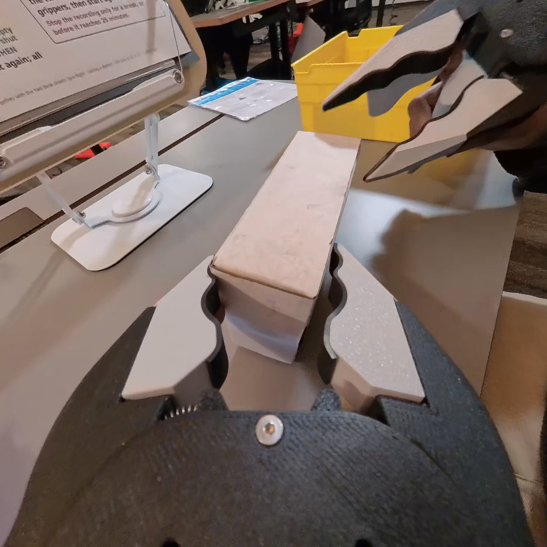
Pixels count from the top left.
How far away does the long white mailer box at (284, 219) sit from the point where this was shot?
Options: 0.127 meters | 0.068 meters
0.127 meters
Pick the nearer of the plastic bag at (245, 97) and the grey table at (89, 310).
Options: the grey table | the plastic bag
the grey table
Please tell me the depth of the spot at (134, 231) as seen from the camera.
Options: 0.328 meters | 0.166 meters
0.328 meters
